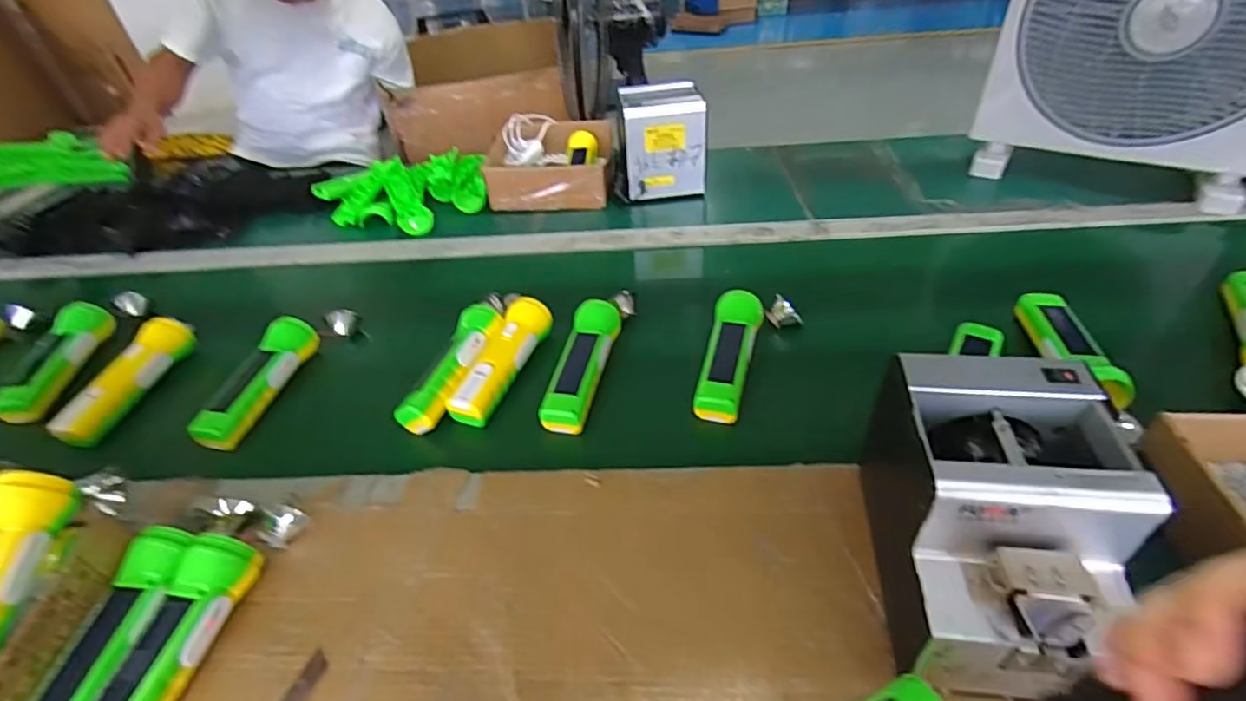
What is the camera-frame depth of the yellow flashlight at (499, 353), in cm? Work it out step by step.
Edge pixels: (538, 299), (461, 423)
Real size parallel to the image plane ≈ 16.3 cm
Size in the image = √((538 − 461)² + (423 − 299)²) = 146 px
Focal length ≈ 590 px
Depth = focal length × real size ÷ size in the image = 590 × 16.3 ÷ 146 = 65.9 cm
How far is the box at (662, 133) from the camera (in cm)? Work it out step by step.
Edge pixels: (664, 82), (664, 199)
Real size parallel to the image plane ≈ 18.8 cm
Size in the image = 199 − 82 = 117 px
Depth = focal length × real size ÷ size in the image = 590 × 18.8 ÷ 117 = 94.8 cm
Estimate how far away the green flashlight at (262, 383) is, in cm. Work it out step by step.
Edge pixels: (306, 322), (202, 447)
Real size parallel to the image plane ≈ 18.0 cm
Size in the image = √((306 − 202)² + (447 − 322)²) = 163 px
Depth = focal length × real size ÷ size in the image = 590 × 18.0 ÷ 163 = 65.2 cm
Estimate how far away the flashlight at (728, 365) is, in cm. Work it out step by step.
Edge pixels: (744, 290), (713, 423)
Real size parallel to the image plane ≈ 14.7 cm
Size in the image = √((744 − 713)² + (423 − 290)²) = 137 px
Depth = focal length × real size ÷ size in the image = 590 × 14.7 ÷ 137 = 63.3 cm
